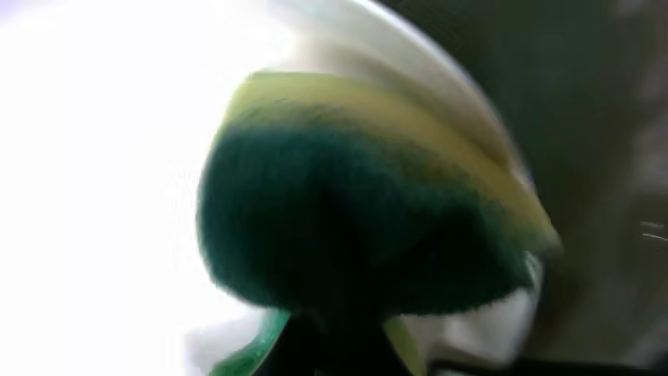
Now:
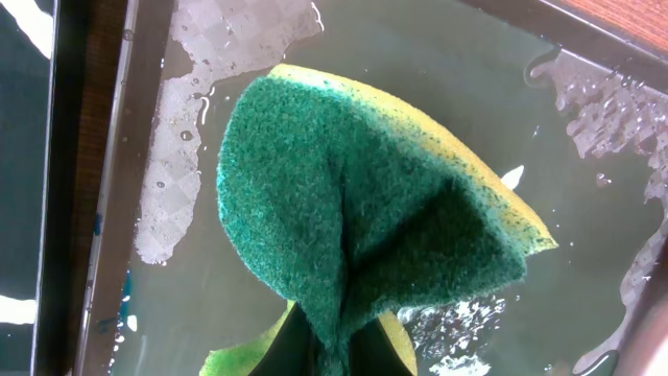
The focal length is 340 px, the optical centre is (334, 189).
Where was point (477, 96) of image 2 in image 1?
[512, 16]
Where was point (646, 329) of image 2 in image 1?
out of view
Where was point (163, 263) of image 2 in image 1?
out of view
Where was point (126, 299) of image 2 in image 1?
out of view
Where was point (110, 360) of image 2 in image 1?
out of view
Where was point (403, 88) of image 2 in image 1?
out of view
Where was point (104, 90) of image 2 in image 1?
out of view
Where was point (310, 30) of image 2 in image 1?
out of view
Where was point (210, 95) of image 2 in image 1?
out of view
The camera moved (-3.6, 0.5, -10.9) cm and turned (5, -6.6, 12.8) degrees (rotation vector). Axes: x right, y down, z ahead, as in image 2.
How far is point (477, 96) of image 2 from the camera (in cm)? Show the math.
Same point in image 1: (512, 16)
Lens distortion: small
Corrected for the turn = (512, 16) rotated by (-5, 6.6, -12.8) degrees = (514, 3)
Shift in y = 3 − 96 = -93 px
Pixels from centre = 3 − 189 = -186 px
Depth = (focal length × move down − pixels from centre × move ahead) / shift = (340 × 0.5 − (-186) × (-10.9)) / (-93) = (170 − 2027.4) / (-93) = -1857.4 / (-93) = 20.0 cm
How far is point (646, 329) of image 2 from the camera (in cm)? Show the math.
Same point in image 1: out of view, so can't triangulate
Depth ≈ 29.2 cm
